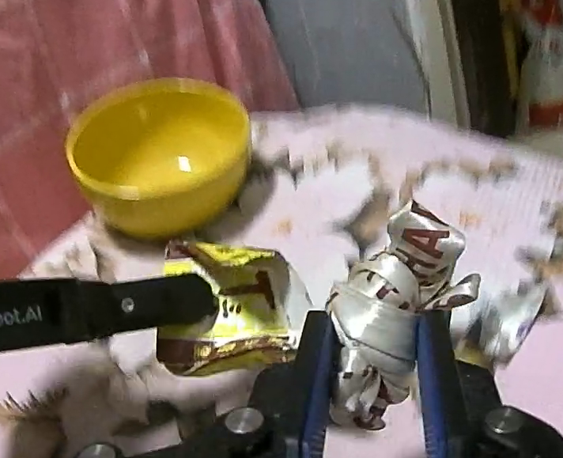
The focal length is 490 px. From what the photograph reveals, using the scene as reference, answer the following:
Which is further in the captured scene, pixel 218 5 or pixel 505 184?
pixel 218 5

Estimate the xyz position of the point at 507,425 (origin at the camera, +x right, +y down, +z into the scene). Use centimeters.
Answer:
(3.7, 3.4, 7.2)

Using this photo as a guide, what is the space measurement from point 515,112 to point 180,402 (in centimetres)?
152.8

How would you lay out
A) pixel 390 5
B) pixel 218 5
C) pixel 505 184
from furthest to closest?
pixel 390 5, pixel 218 5, pixel 505 184

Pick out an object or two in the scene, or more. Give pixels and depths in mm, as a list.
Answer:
- silver wrapper (404, 290): 122 mm

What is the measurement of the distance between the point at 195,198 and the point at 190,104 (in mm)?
117

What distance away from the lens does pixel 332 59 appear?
2.293ft

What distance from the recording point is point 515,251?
9.60 inches

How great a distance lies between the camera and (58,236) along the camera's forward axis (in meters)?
0.395

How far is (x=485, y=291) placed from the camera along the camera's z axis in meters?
0.236

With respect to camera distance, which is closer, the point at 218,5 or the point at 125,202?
the point at 125,202

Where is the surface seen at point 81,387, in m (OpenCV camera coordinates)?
(-0.113, 0.086, 0.242)

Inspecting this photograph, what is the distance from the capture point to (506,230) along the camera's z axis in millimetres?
255

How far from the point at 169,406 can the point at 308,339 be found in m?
0.147

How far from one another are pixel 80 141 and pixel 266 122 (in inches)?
7.09

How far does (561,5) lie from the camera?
118.4 centimetres

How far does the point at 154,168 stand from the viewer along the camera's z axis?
401 millimetres

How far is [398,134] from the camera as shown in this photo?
0.365 metres
